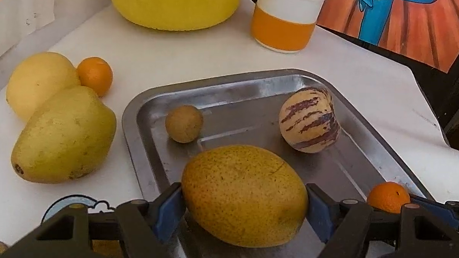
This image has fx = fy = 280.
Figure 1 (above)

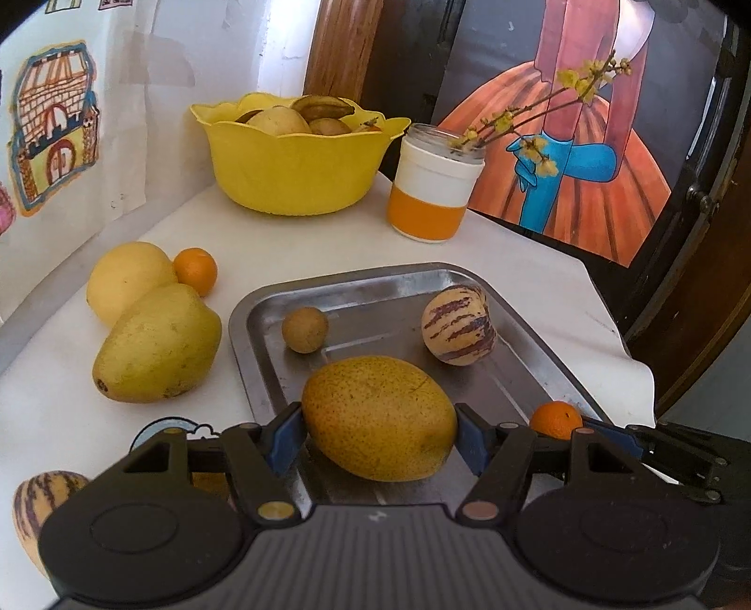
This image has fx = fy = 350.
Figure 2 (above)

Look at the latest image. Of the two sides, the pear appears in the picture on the left.
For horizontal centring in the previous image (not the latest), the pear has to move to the right.
